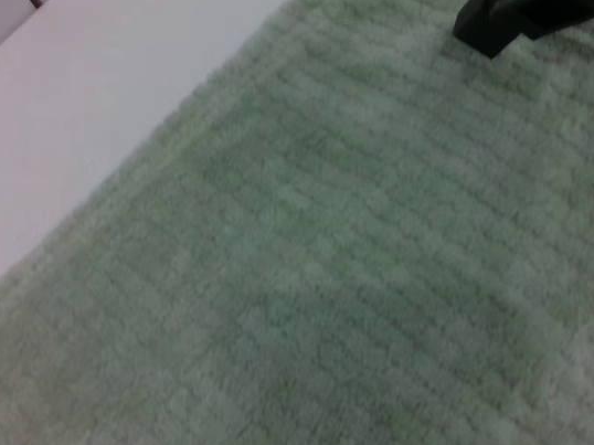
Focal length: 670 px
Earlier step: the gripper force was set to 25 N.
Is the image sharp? No, it's rather blurry.
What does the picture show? A close view of green, plush, ribbed fabric beside a smooth whitish surface, with a dark shape in the top right corner.
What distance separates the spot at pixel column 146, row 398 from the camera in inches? 9.2in
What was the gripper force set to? 25 N
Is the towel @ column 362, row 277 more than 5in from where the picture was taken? Yes
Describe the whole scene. A soft, pale green ribbed fabric, like a towel or rug, fills most of the view. A plain whitish surface lies beyond its edge at the upper left. A dark, blocky shape, possibly part of the gripper, pokes in at the top right.
